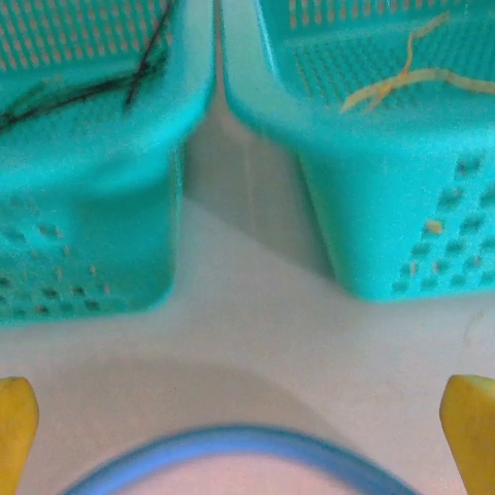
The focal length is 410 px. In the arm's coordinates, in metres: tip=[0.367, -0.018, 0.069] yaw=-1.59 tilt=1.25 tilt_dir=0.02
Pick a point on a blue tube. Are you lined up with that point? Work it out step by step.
Blue tube: pixel (318, 454)
Going straight down, the gripper lands at: (256, 472)
Offset right in the image ≈ 0.020 m
Offset up in the image ≈ 0.003 m
Image right, in the arm's axes = (cos(yaw), sin(yaw)) = (cos(-1.59), sin(-1.59)) = (-0.019, -1.000)
Image up, in the arm's axes = (-sin(yaw), cos(yaw)) = (1.000, -0.019)
Move = offset right × image right + offset up × image up = 0.020 × (-0.019, -1.000) + 0.003 × (1.000, -0.019) = (0.003, -0.020) m
New position = tip + move = (0.367, -0.018) + (0.003, -0.020) = (0.370, -0.038) m
Distance to move = √(0.003² + (-0.020)²) = 0.02022 m
Lined up (within 0.02 m)? 0.02022 ≥ 0.02, so no
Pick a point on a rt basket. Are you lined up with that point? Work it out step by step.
Rt basket: pixel (434, 183)
Going straight down, the gripper lands at: (256, 472)
Offset right in the image ≈ 0.050 m
Offset up in the image ≈ 0.036 m
Image right, in the arm's axes = (cos(yaw), sin(yaw)) = (cos(-1.59), sin(-1.59)) = (-0.019, -1.000)
Image up, in the arm's axes = (-sin(yaw), cos(yaw)) = (1.000, -0.019)
Move = offset right × image right + offset up × image up = 0.050 × (-0.019, -1.000) + 0.036 × (1.000, -0.019) = (0.035, -0.051) m
New position = tip + move = (0.367, -0.018) + (0.035, -0.051) = (0.402, -0.069) m
Distance to move = √(0.035² + (-0.051)²) = 0.062 m
Lined up (within 0.02 m)? 0.062 ≥ 0.02, so no
